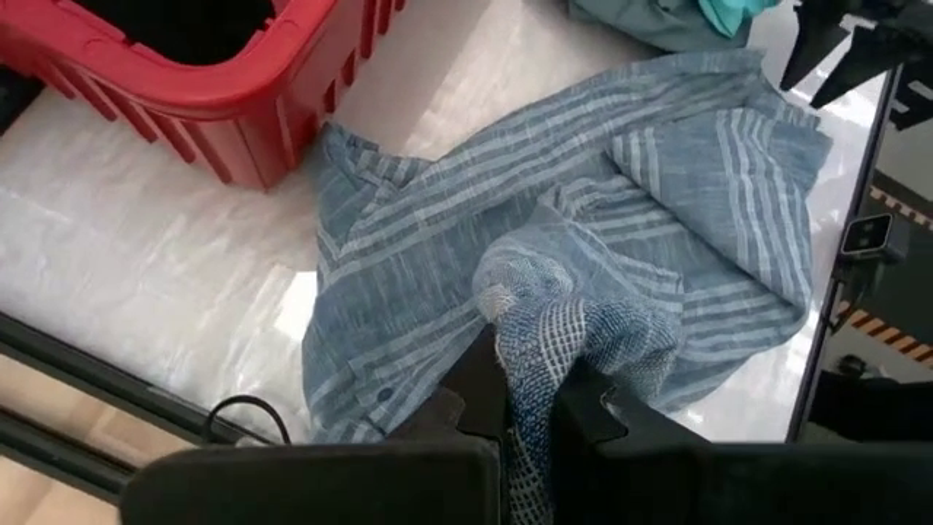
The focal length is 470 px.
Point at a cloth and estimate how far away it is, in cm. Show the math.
Location: (633, 184)
Edge pixels: (303, 352), (808, 246)
Apparent size = √((808 − 303)² + (352 − 246)²) = 516 px
Real size ≈ 45.0 cm
Distance = focal length × real size / apparent size = 470 × 45.0 / 516 = 41.0 cm
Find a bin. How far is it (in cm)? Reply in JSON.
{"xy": [225, 73], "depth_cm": 20.6}
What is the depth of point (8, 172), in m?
0.36
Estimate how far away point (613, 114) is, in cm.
45.9
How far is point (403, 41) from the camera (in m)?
0.45
